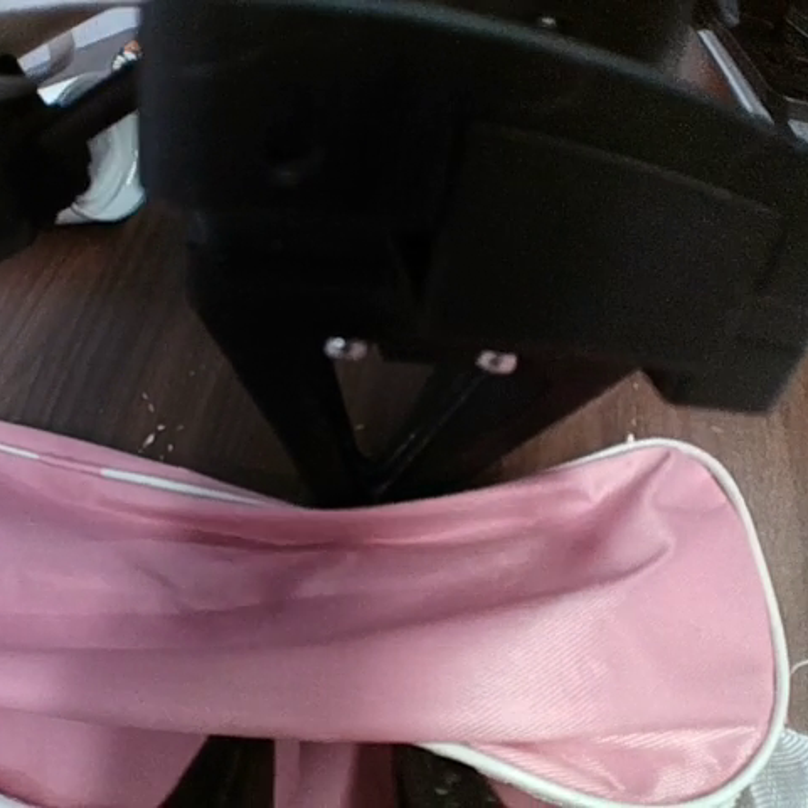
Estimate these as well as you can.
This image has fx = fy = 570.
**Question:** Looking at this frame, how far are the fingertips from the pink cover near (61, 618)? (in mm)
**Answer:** 80 mm

